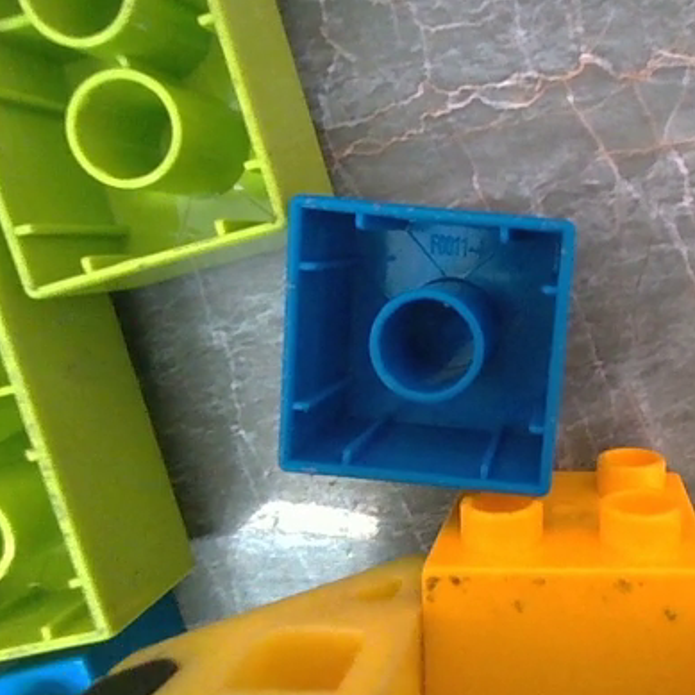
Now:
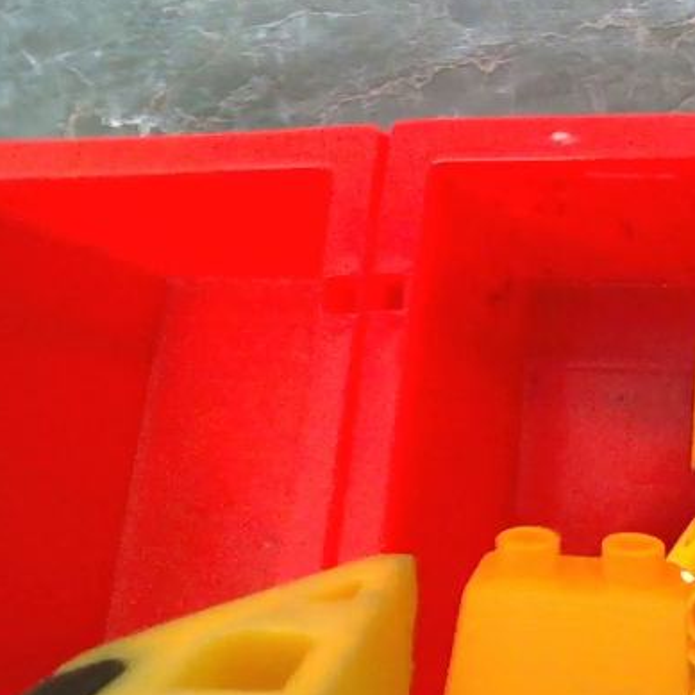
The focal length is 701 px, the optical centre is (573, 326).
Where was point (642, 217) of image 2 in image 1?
out of view
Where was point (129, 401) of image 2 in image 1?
out of view
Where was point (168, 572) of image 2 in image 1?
out of view
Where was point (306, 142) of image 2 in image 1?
out of view
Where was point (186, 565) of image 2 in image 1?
out of view
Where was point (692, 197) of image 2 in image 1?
out of view
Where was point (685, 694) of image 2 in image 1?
moved
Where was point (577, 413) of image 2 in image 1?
out of view
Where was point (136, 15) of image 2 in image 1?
out of view
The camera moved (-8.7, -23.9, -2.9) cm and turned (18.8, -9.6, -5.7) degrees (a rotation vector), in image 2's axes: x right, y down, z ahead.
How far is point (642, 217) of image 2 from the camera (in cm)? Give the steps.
Same point in image 1: out of view, so can't triangulate
Depth by eye ≈ 14.6 cm
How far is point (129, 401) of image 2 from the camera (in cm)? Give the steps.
Same point in image 1: out of view, so can't triangulate
Depth by eye ≈ 21.0 cm
